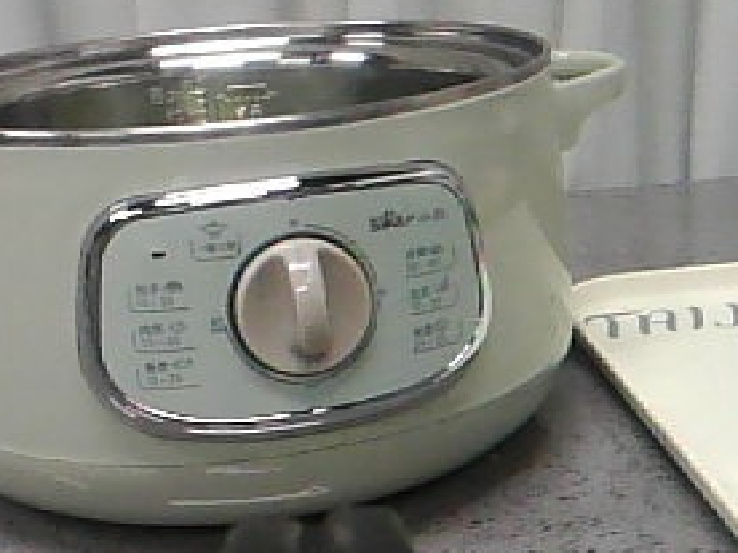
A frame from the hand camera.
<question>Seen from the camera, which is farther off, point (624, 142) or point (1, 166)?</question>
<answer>point (624, 142)</answer>
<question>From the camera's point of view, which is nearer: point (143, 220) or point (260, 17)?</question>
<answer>point (143, 220)</answer>
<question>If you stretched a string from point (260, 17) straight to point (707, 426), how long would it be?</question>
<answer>approximately 41.8cm</answer>
